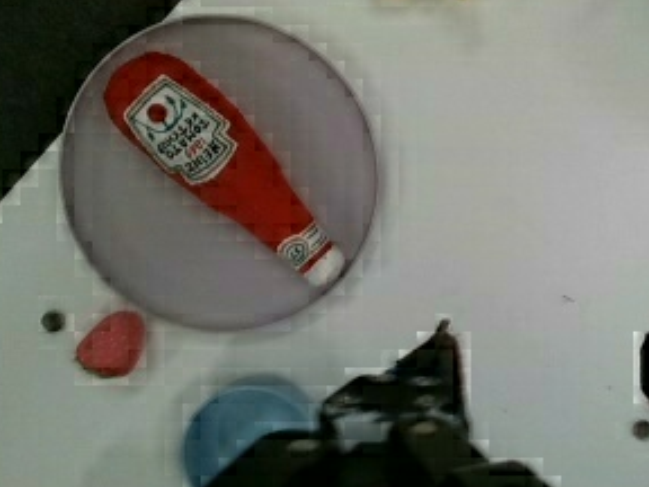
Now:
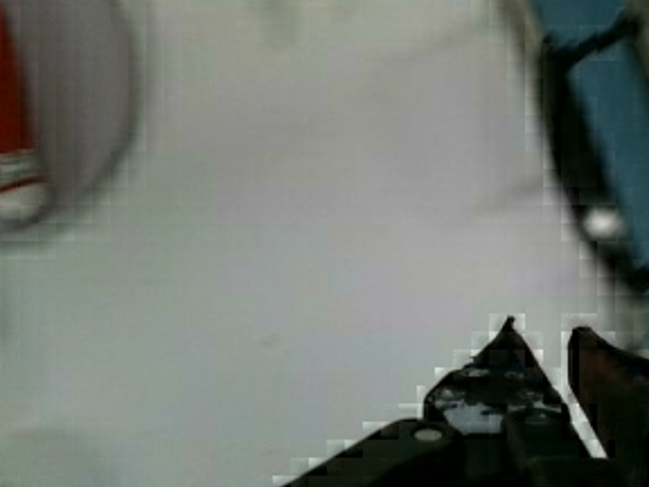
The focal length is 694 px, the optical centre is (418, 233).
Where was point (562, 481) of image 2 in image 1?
on the gripper
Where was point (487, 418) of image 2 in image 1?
on the gripper
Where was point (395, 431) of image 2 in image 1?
on the gripper
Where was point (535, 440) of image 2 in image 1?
on the gripper
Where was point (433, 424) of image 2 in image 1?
on the gripper
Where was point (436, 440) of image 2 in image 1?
on the gripper
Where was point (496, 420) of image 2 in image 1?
on the gripper
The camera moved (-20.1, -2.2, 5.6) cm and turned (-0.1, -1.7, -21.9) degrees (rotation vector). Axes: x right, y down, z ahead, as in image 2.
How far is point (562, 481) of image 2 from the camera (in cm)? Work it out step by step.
Same point in image 1: it moves with the camera, so can't triangulate
Depth: about 8.4 cm
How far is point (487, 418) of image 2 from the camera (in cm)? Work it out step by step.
Same point in image 1: it moves with the camera, so can't triangulate
Depth: about 11.8 cm
